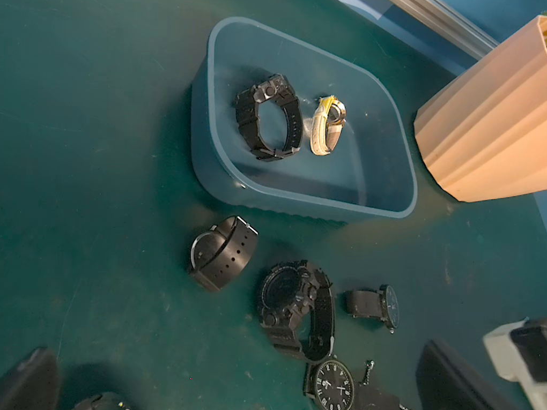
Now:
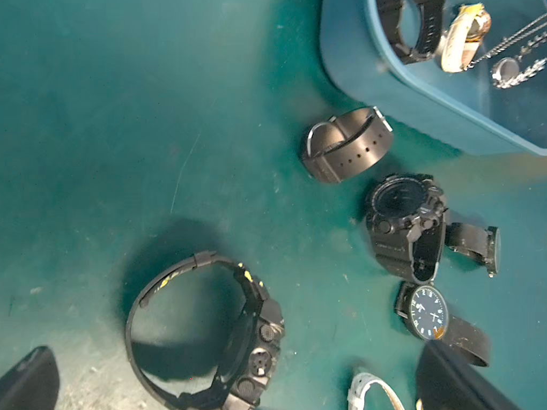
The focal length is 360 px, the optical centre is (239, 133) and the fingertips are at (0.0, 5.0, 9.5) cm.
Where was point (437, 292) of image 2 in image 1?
[340, 365]
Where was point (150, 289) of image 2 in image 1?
out of view
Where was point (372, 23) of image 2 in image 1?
[218, 151]
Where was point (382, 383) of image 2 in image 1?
out of view
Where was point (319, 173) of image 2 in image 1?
[202, 284]
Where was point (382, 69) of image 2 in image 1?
[238, 185]
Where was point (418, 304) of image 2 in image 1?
[324, 381]
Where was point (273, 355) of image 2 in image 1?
out of view
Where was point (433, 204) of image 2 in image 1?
[306, 290]
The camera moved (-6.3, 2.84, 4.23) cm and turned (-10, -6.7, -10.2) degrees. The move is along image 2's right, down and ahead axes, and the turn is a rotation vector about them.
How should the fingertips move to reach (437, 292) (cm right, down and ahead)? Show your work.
Match in image 1: (340, 365)
Lens distortion: small
Without the rotation = (340, 365) rotated by (10, 6.7, 10.2) degrees = (340, 307)
Disparity in x = 340 - 437 = -97 px
Pixels from centre = 340 - 239 = 101 px
Depth = (focal length * move right - pixels from centre * move ahead) / disparity = (360 * (-6.3) - 101 * 4.23) / (-97) = (-2268 - 427.23) / (-97) = -2695.23 / (-97) = 27.8 cm
Right of the camera ~ 15.3 cm
Down from the camera ~ 11.5 cm
From the fingertips = (right, down, depth) - fingertips = (15.3, 11.5, 27.8) - (0.0, 5.0, 9.5) = (15.3, 6.5, 18.3) cm
Between the fingers? no
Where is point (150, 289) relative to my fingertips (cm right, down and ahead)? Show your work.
Match in image 1: out of view, so can't triangulate
Estimated depth ~ 17.9 cm
Right of the camera ~ -4.4 cm
Down from the camera ~ 7.2 cm
From the fingertips = (right, down, depth) - fingertips = (-4.4, 7.2, 17.9) - (0.0, 5.0, 9.5) = (-4.4, 2.2, 8.4) cm
Between the fingers? no
